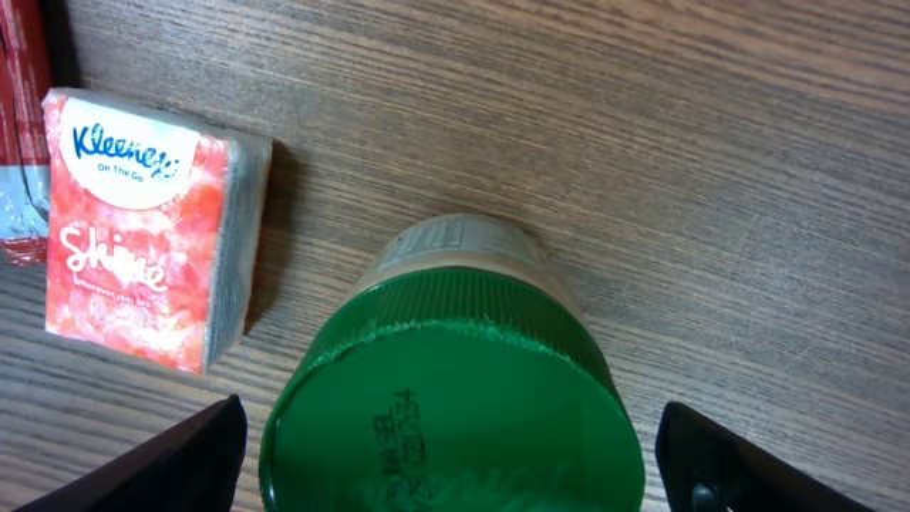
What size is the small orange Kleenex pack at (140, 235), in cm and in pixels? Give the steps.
Real size ≈ 7.2 cm
Opposite edges: (123, 351), (160, 111)
Size in pixels = √((160 − 123)² + (351 − 111)²) = 243 px
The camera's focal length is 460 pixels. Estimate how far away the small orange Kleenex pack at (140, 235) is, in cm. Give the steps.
Distance from the camera = focal length × real size / size in pixels = 460 × 7.2 / 243 = 13.6 cm
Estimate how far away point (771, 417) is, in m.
0.163
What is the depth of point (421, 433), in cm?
7.5
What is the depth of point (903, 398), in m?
0.158
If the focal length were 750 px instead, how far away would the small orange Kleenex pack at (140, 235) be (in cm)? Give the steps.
Distance from the camera = focal length × real size / size in pixels = 750 × 7.2 / 243 = 22.2 cm
